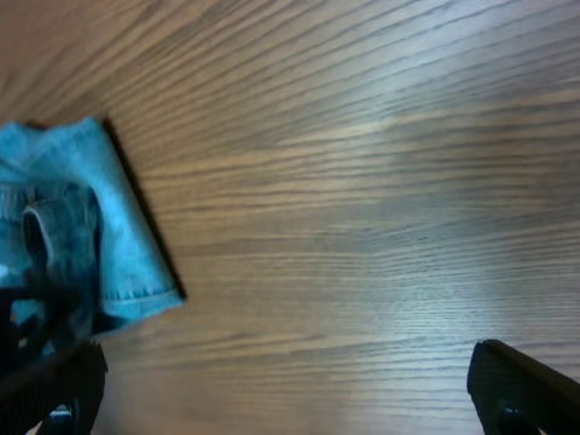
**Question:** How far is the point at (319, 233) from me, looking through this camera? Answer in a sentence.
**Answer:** The point at (319, 233) sits 29.8 centimetres from the camera.

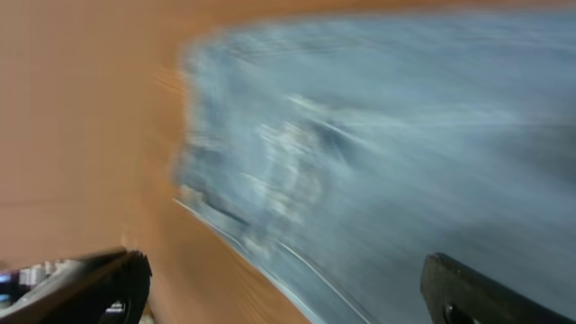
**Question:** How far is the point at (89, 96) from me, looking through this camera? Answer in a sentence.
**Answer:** The point at (89, 96) sits 56.8 centimetres from the camera.

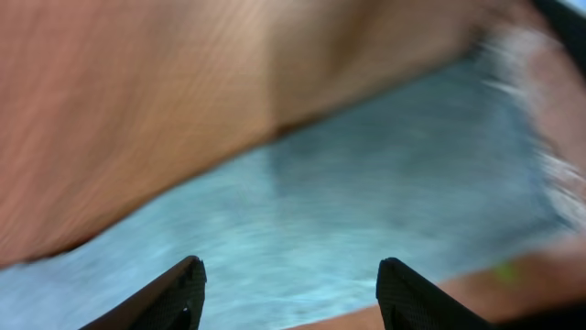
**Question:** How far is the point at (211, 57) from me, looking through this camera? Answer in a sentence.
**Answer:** The point at (211, 57) sits 13.6 centimetres from the camera.

